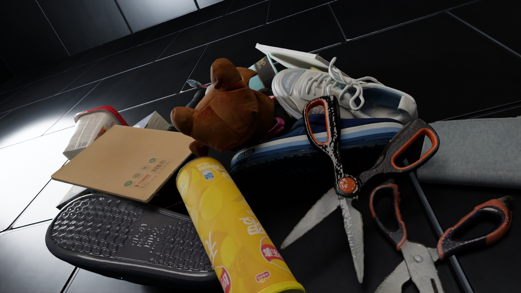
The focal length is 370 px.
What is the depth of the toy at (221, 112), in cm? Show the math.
Edge pixels: (257, 72), (190, 150)
True span across the view ≈ 14.9 cm
Span in pixels = √((257 - 190)² + (150 - 72)²) = 103 px
Distance from the camera = focal length × true span / span in pixels = 370 × 14.9 / 103 = 53.5 cm
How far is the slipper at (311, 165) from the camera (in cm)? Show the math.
Edge pixels: (229, 170), (402, 127)
True span across the view ≈ 24.8 cm
Span in pixels = √((402 - 229)² + (170 - 127)²) = 178 px
Distance from the camera = focal length × true span / span in pixels = 370 × 24.8 / 178 = 51.6 cm
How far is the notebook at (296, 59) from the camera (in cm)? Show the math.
Edge pixels: (256, 48), (329, 62)
True span across the view ≈ 15.2 cm
Span in pixels = √((329 - 256)² + (62 - 48)²) = 74 px
Distance from the camera = focal length × true span / span in pixels = 370 × 15.2 / 74 = 76.0 cm
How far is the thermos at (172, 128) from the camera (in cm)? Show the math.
Edge pixels: (203, 88), (155, 195)
True span across the view ≈ 22.5 cm
Span in pixels = √((203 - 155)² + (195 - 88)²) = 117 px
Distance from the camera = focal length × true span / span in pixels = 370 × 22.5 / 117 = 71.2 cm
